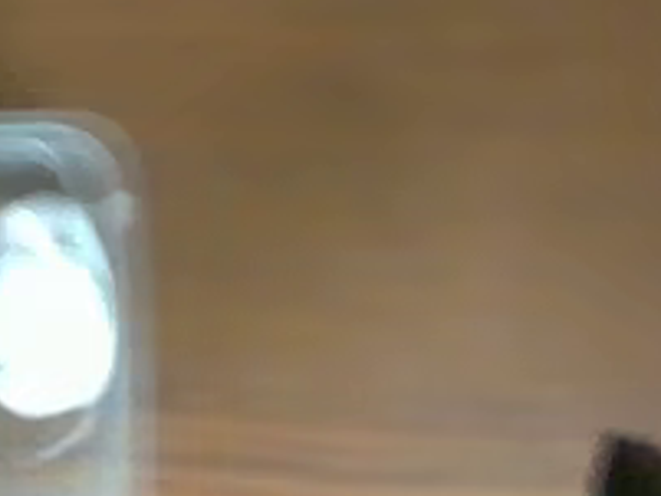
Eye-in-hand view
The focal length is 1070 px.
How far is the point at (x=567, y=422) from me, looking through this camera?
Around 0.426 m.
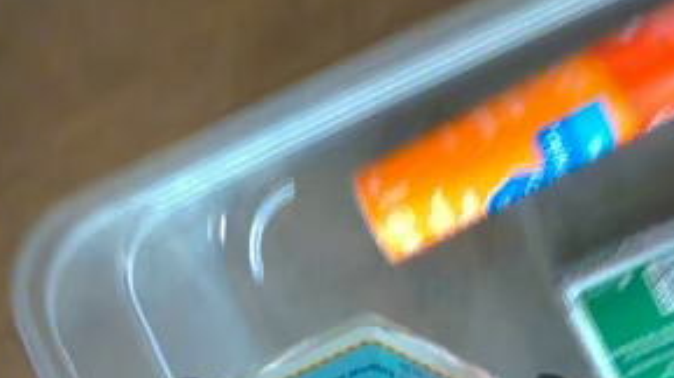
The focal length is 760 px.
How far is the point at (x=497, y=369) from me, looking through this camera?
Around 0.239 m.
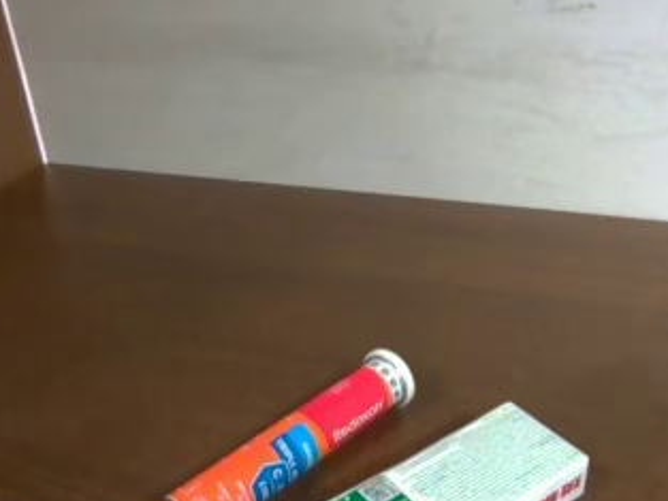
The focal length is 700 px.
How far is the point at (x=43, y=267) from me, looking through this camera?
Around 0.555 m.
